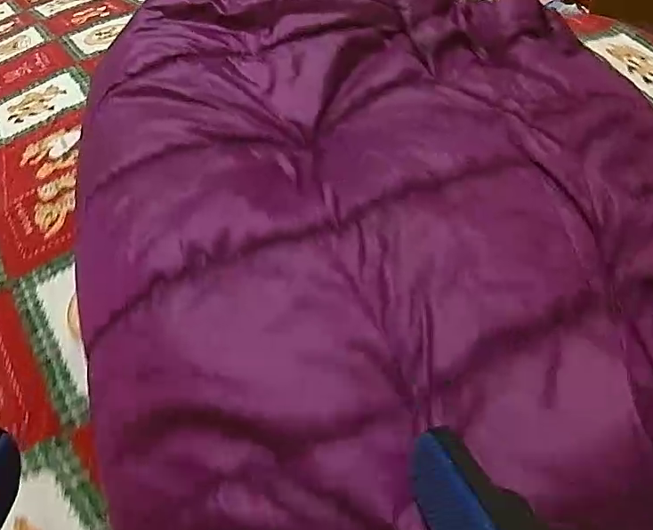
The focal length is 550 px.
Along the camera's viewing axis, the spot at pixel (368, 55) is 25 cm out.
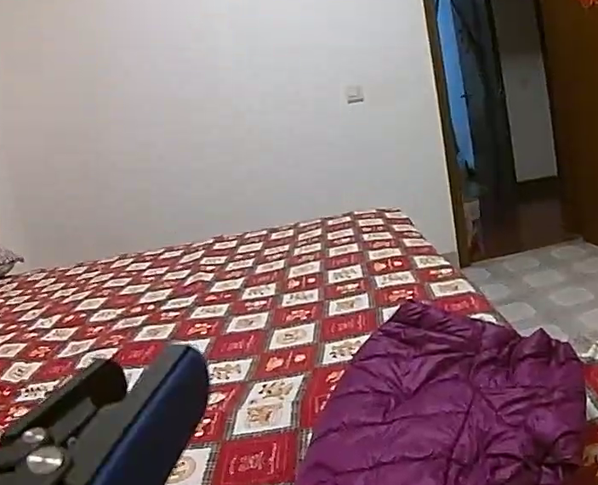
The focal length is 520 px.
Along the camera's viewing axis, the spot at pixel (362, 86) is 257 cm out.
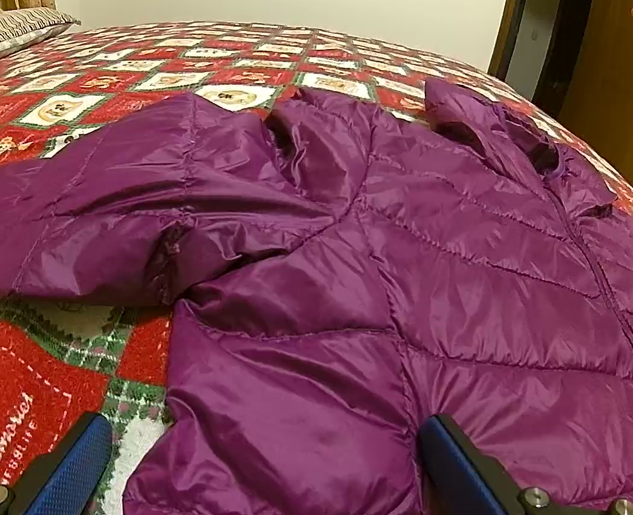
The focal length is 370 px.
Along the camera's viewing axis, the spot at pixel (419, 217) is 19 cm out.
